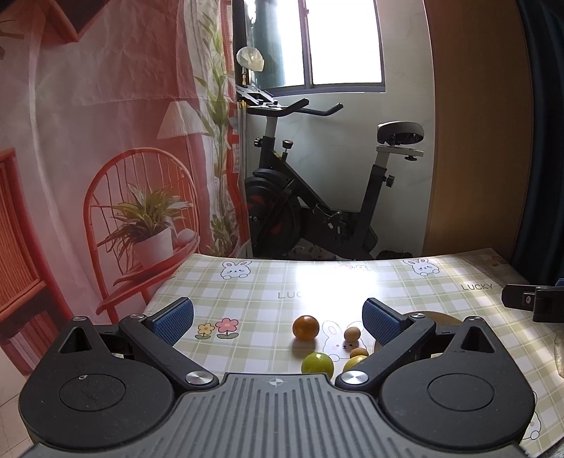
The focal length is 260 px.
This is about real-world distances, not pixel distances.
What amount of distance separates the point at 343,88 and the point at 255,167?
73.1 cm

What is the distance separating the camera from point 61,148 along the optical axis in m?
0.411

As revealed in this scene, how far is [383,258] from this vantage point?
4.468 ft

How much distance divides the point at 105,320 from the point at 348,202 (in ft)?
4.377

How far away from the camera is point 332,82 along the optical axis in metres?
1.381

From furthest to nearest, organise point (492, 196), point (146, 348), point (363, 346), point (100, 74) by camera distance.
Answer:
point (492, 196), point (100, 74), point (363, 346), point (146, 348)

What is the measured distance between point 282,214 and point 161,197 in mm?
761

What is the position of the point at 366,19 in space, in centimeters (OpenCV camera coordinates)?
(53.0, -129.2, 109.0)

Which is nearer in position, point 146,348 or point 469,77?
point 146,348

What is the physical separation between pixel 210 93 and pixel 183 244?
58.7 cm

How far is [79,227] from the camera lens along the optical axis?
0.487 meters

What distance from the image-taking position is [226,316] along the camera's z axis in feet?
1.563

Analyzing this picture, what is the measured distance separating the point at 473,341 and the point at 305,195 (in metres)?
1.235

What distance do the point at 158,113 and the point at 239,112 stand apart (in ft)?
1.999

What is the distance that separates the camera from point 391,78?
1.070m

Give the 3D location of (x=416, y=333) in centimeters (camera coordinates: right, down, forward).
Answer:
(5.0, 3.4, 7.9)

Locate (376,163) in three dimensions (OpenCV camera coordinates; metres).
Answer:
(0.421, -0.315, 1.028)

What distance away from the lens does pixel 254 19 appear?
4.602 ft

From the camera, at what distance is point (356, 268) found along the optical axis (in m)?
0.595

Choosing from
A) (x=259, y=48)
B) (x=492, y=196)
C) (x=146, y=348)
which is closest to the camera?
(x=146, y=348)

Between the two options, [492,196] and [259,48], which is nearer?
[492,196]

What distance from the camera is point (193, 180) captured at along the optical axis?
2.741ft
